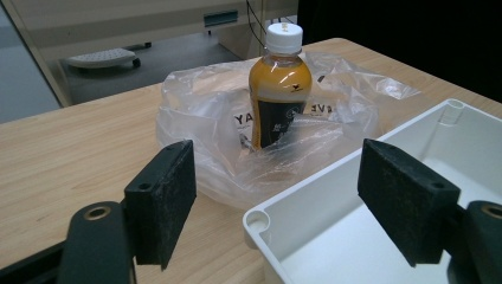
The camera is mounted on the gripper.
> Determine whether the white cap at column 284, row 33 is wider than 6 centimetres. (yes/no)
No.
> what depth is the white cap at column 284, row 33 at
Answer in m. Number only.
0.203
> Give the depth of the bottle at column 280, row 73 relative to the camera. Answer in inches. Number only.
8.6
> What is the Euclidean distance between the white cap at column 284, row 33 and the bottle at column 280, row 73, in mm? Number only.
32
